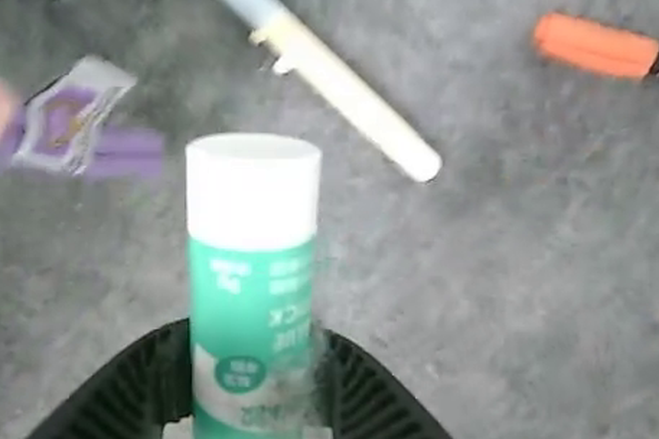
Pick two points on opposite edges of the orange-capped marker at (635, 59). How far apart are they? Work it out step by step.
Real size ≈ 1.5 cm
Edge pixels: (630, 78), (643, 35)
Size in the image = √((643 - 630)² + (78 - 35)²) = 45 px
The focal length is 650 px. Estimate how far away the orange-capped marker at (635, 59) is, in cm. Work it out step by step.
Depth = focal length · real size / size in the image = 650 · 1.5 / 45 = 21.7 cm
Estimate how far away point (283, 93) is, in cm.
24.0
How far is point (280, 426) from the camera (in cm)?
11.0
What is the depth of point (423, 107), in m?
0.242
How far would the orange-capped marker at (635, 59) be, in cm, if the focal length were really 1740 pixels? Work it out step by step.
Depth = focal length · real size / size in the image = 1740 · 1.5 / 45 = 58.0 cm
